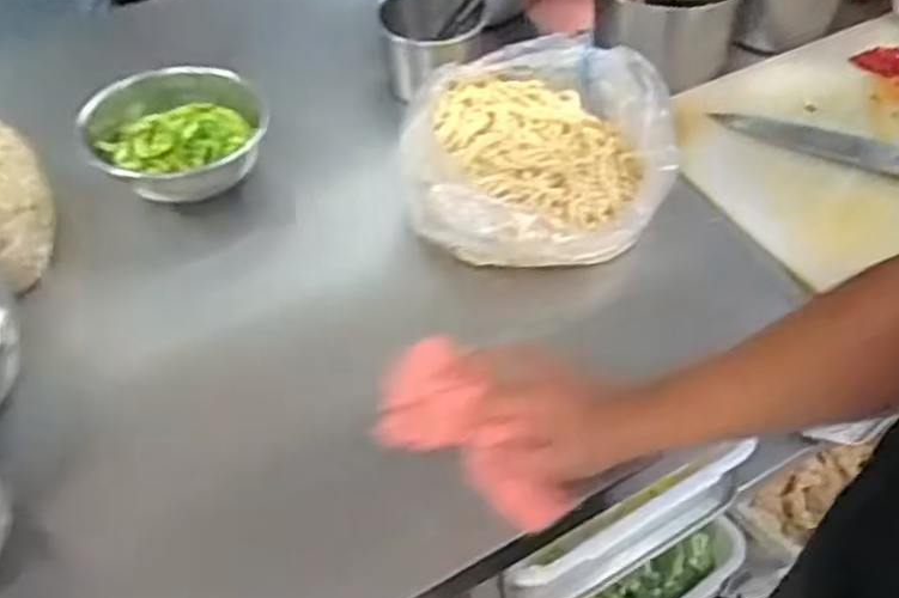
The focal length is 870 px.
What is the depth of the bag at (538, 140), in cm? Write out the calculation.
Endpoints: (399, 152), (678, 152)
True size ≈ 27.3 cm
Apparent size = 678 − 399 = 279 px
Depth = focal length × true size / apparent size = 870 × 27.3 / 279 = 85.1 cm
